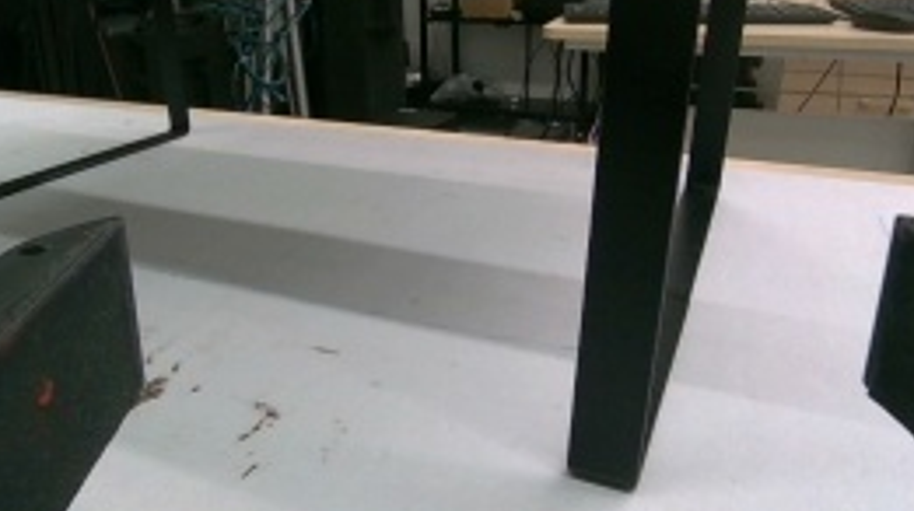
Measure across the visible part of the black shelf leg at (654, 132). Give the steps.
True size ≈ 1.3 cm
Edges: (605, 128), (682, 135)
Size in pixels = √((682 - 605)² + (135 - 128)²) = 77 px
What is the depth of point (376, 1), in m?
2.361
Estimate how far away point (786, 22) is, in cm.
121.4
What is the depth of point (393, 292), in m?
0.250
